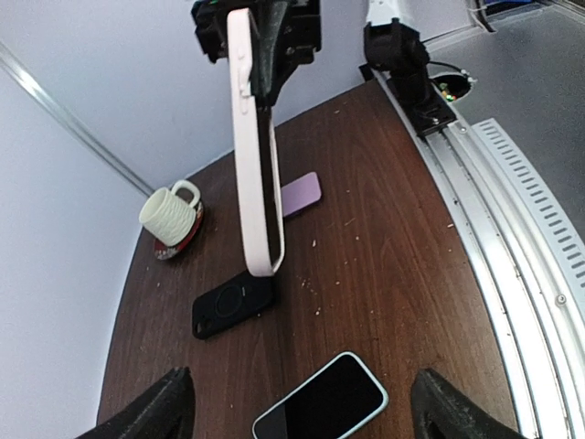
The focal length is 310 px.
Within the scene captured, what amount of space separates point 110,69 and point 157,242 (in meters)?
0.45

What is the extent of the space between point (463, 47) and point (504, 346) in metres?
0.58

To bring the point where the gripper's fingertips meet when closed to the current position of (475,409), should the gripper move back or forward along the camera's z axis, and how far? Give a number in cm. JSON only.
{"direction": "back", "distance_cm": 3.1}

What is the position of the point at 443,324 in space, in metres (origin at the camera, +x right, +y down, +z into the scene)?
(0.144, 0.096, 0.277)

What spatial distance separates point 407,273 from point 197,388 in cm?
32.6

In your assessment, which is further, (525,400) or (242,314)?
(242,314)

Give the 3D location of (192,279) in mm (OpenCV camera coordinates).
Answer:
(-196, 91, 529)

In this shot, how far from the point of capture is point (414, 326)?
292 mm

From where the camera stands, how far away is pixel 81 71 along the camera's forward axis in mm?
578

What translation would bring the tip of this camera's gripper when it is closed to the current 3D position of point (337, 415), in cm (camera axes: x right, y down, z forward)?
(3.6, 13.4, 17.5)

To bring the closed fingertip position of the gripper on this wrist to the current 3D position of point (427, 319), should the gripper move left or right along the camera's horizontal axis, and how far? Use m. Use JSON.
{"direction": "right", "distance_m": 0.129}

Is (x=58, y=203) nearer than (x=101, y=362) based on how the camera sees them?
No

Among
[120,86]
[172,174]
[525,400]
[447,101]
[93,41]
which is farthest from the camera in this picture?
[172,174]

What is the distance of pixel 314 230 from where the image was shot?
0.44 m

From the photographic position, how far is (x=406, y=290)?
1.051 ft

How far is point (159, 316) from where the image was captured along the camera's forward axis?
0.52m

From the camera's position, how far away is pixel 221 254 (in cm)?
52.3

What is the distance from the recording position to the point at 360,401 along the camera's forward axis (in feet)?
0.88

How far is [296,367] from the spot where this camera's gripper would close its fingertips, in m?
0.26

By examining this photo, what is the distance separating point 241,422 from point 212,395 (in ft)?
0.22

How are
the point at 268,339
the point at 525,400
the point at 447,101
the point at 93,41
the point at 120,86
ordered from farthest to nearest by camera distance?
the point at 120,86 → the point at 93,41 → the point at 447,101 → the point at 268,339 → the point at 525,400

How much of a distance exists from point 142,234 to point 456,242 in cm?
75.2

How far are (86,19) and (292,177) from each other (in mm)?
625

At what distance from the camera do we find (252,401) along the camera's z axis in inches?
13.14

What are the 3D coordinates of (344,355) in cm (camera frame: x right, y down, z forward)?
(4.5, 13.3, 30.3)

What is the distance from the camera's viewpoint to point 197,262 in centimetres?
54.7

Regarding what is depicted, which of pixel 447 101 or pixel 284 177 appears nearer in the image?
pixel 447 101
